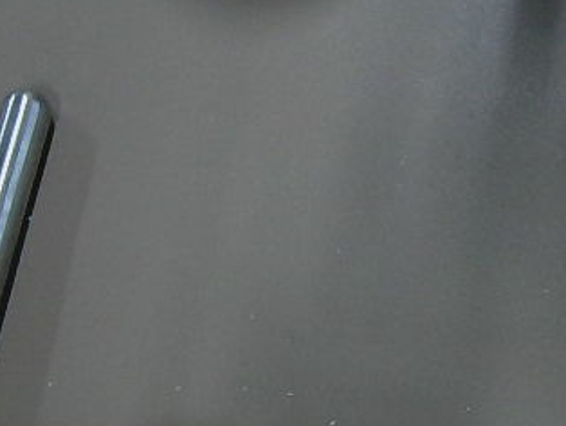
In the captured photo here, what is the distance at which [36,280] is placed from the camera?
17.24 inches

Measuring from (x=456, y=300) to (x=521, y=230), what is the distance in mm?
46

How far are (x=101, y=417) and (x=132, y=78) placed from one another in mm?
174

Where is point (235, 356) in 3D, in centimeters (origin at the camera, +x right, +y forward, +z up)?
(-2.3, 40.7, -6.9)

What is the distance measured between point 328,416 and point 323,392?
1.1cm

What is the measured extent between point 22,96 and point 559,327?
290 millimetres

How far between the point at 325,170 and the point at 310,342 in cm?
8.6

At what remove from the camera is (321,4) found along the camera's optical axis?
44.2cm

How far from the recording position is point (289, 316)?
0.406m

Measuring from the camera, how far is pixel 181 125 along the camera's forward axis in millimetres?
441

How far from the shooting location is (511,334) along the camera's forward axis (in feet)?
1.250

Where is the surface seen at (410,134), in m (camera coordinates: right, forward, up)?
(0.064, 0.414, 0.039)

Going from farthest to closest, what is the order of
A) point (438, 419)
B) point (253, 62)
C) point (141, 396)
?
point (253, 62) > point (141, 396) > point (438, 419)

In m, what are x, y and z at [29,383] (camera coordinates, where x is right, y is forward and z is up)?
(-0.124, 0.426, -0.084)

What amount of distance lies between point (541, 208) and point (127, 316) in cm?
21.0

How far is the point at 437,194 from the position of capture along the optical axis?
404mm

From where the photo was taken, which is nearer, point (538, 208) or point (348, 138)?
point (538, 208)

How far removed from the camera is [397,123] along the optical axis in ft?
1.369

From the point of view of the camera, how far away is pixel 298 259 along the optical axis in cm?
41.2

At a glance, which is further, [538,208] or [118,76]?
[118,76]

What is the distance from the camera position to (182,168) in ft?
1.429

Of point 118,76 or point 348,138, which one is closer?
point 348,138

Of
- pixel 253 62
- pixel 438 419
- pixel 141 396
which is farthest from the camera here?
pixel 253 62
